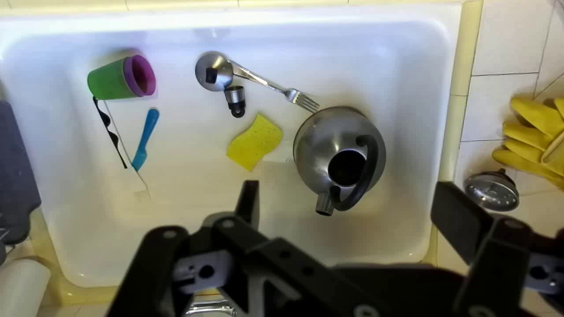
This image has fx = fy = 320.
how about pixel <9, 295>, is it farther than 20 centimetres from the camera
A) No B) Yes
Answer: B)
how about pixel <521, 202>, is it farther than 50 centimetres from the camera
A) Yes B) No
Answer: A)
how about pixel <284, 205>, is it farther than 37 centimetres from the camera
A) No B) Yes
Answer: B)
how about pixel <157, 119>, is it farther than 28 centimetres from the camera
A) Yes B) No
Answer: A)
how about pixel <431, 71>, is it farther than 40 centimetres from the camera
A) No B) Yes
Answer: B)
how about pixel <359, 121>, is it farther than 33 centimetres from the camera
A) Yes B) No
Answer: A)
